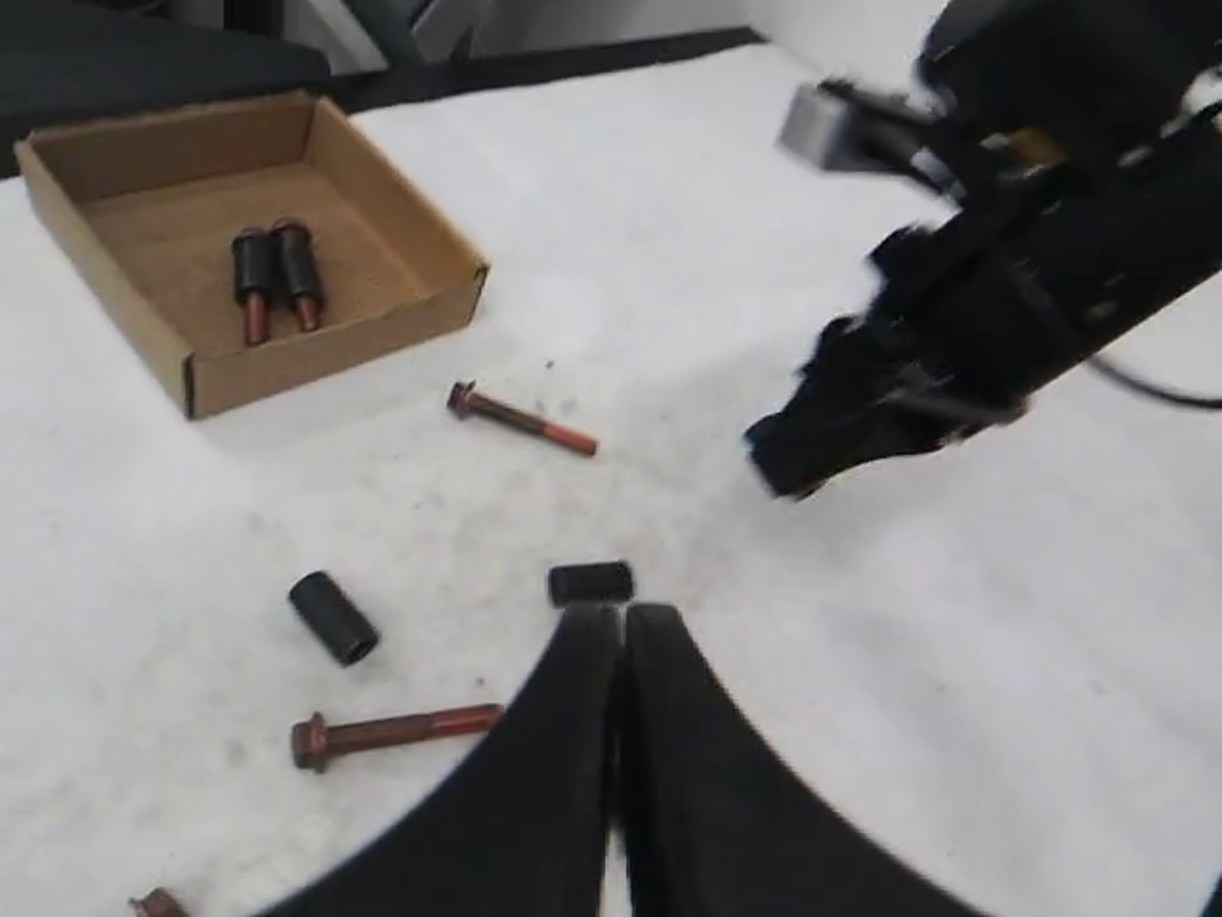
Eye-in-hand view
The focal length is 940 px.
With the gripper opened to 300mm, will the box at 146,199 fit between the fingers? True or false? true
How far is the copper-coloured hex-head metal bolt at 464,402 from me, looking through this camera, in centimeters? Depth: 44cm.
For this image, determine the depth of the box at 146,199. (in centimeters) 48cm from the camera.
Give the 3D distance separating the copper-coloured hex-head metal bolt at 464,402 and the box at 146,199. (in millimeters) approx 199mm
